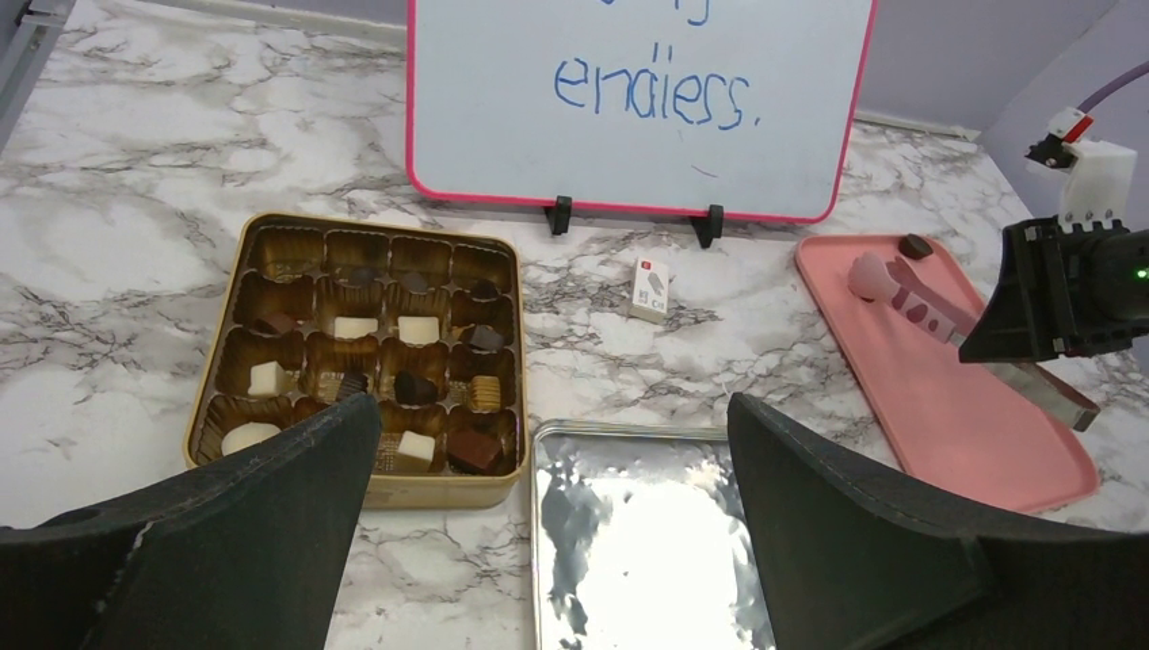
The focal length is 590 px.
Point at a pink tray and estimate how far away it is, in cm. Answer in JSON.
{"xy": [978, 443], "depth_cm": 53.6}
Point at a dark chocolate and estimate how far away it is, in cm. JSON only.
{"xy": [923, 251], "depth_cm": 65.2}
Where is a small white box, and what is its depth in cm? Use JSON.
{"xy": [652, 271], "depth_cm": 51.2}
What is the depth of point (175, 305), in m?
0.391
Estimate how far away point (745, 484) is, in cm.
13.3
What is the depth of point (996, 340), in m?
0.452
